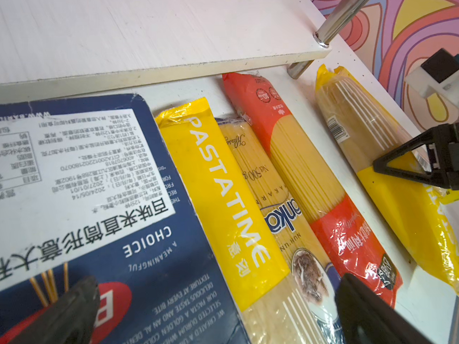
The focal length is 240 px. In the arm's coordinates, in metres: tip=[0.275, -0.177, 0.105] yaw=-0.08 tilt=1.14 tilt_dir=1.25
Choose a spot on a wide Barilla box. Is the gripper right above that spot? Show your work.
Wide Barilla box: pixel (25, 197)
Where the gripper would land: (191, 296)
Gap right in the image ≈ -0.079 m
Gap up in the image ≈ 0.030 m
Image right, in the arm's axes = (cos(yaw), sin(yaw)) = (cos(-0.08), sin(-0.08)) = (0.997, -0.080)
Image up, in the arm's axes = (-sin(yaw), cos(yaw)) = (0.080, 0.997)
Move = gap right × image right + gap up × image up = -0.079 × (0.997, -0.080) + 0.030 × (0.080, 0.997) = (-0.076, 0.036) m
Goal = tip + move = (0.275, -0.177) + (-0.076, 0.036) = (0.199, -0.141) m
Distance to move = √((-0.076)² + 0.036²) = 0.084 m
Lined up (within 0.02 m)? 0.084 ≥ 0.02, so no
